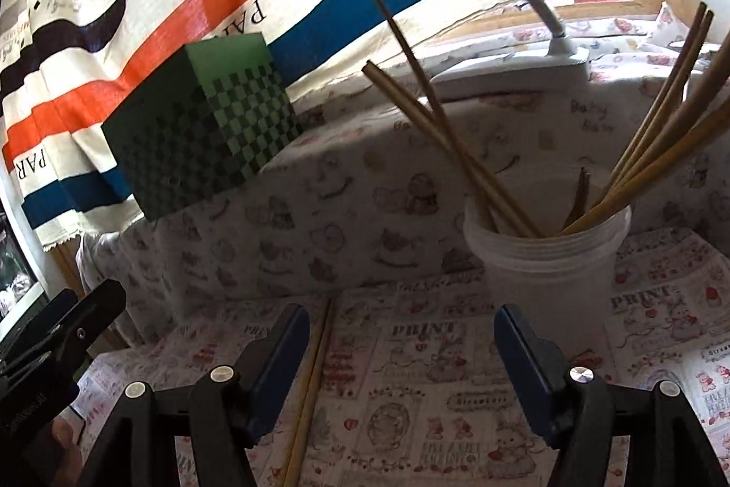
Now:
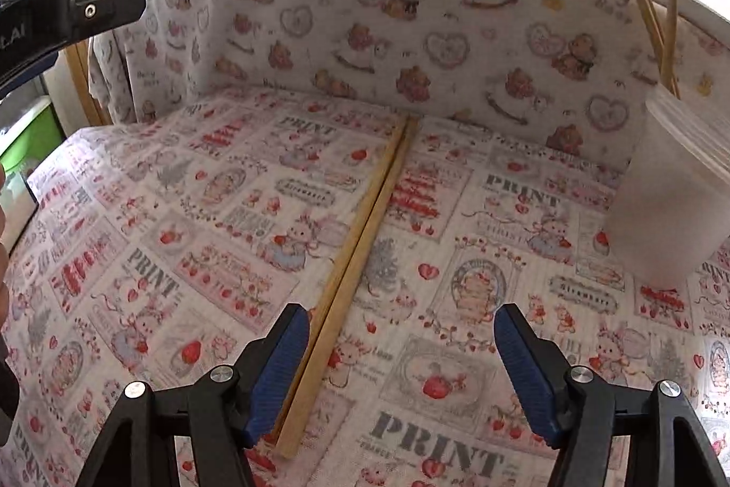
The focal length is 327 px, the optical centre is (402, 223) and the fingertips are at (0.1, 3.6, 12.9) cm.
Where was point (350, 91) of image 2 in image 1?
[285, 290]
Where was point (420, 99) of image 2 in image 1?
[334, 279]
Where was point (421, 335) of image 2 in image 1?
[350, 469]
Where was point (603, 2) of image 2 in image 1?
[414, 140]
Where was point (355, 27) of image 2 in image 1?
[262, 244]
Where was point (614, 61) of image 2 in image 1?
[452, 180]
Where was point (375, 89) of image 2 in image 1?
[299, 284]
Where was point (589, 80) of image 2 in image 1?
[442, 207]
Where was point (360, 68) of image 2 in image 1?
[282, 272]
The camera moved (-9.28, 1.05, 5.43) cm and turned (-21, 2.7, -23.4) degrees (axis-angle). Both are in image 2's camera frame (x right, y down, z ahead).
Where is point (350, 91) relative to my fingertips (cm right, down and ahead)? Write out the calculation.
In image 1: (285, 290)
Lens distortion: too large to triangulate
Depth by eye ≈ 27.5 cm
Right of the camera ≈ -4.7 cm
Down from the camera ≈ -11.8 cm
Offset = (right, down, depth) − fingertips = (-4.7, -11.8, 27.5) − (0.1, 3.6, 12.9) = (-4.8, -15.4, 14.6) cm
Between the fingers? no
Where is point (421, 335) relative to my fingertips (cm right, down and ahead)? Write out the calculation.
In image 1: (350, 469)
Lens distortion: too large to triangulate
Depth by eye ≈ 13.9 cm
Right of the camera ≈ 0.8 cm
Down from the camera ≈ 5.0 cm
Offset = (right, down, depth) − fingertips = (0.8, 5.0, 13.9) − (0.1, 3.6, 12.9) = (0.7, 1.4, 1.0) cm
Between the fingers? maybe
